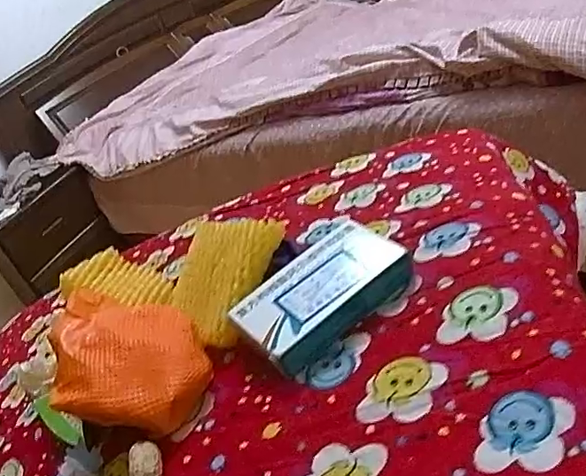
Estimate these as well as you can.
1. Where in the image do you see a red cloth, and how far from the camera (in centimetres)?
(421, 472), 17.9 centimeters
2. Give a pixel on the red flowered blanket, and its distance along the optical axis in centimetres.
(421, 419), 20.1 centimeters
